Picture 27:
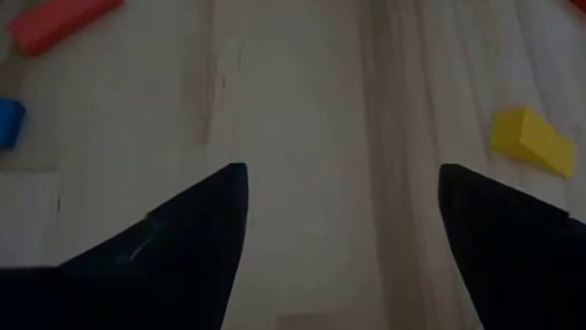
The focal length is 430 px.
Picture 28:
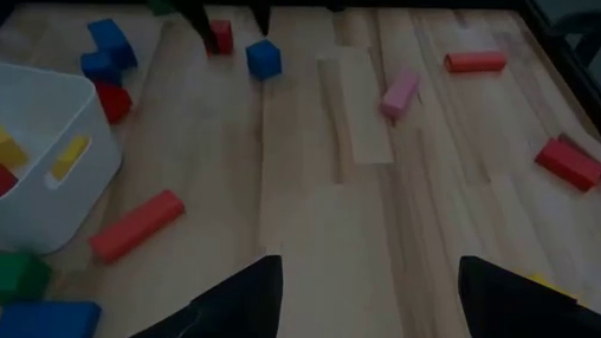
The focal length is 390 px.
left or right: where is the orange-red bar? right
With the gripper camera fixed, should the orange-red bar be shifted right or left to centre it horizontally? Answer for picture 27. right
